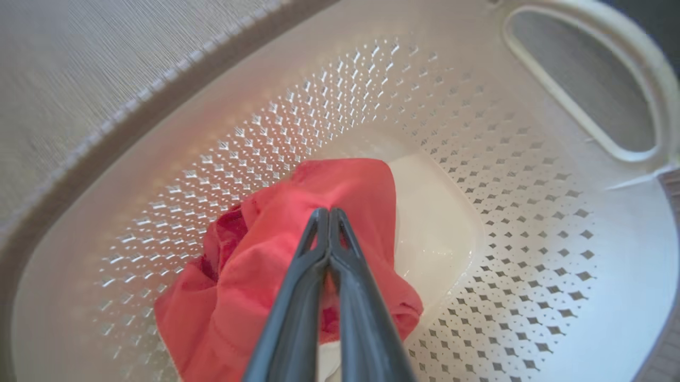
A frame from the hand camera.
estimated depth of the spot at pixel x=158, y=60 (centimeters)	30
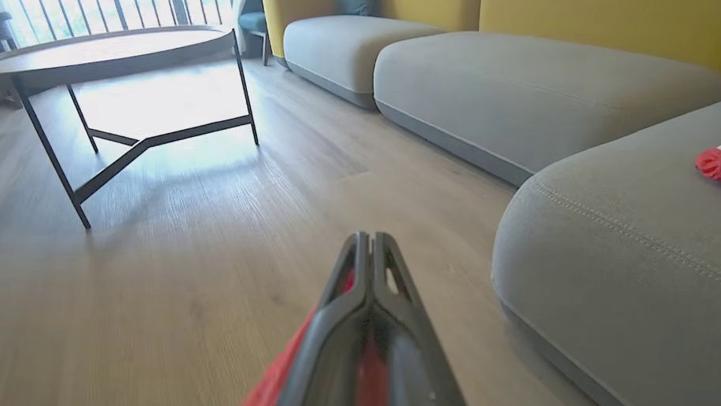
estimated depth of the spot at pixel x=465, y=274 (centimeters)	89
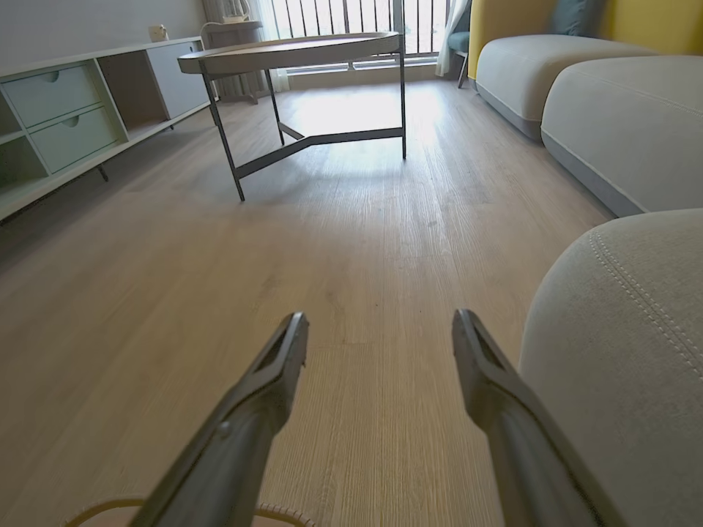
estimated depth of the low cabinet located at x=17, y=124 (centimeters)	117
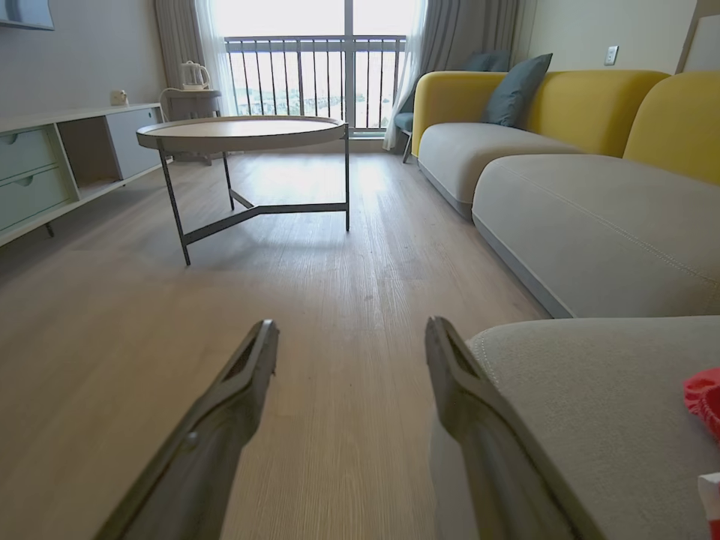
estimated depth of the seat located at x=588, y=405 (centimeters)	32
